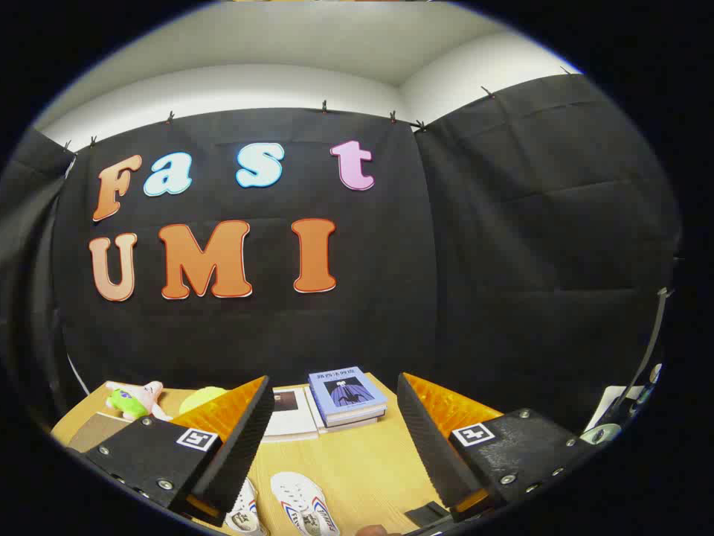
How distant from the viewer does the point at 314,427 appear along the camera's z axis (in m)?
0.455

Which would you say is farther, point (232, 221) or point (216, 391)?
point (232, 221)

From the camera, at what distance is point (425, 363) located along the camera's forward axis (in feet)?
3.373

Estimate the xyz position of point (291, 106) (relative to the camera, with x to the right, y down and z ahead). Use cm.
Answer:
(-31.1, -97.1, 96.3)

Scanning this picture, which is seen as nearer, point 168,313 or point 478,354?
point 168,313

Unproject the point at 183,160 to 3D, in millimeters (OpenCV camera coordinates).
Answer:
(-699, -527, 724)

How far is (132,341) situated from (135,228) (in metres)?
0.518

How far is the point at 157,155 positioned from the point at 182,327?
0.852 m

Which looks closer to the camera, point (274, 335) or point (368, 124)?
point (274, 335)

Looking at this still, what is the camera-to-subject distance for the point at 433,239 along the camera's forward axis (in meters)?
1.085

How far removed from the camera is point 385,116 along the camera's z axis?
1.165 meters

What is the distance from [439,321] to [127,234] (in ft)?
4.575

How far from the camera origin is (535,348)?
645 mm

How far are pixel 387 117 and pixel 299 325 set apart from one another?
4.468 feet

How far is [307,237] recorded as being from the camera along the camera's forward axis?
0.893 meters

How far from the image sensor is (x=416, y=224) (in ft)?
3.484

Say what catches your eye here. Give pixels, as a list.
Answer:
- tabletop (365, 461)
- small plush toy (134, 400)

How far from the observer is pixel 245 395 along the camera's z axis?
0.108 metres
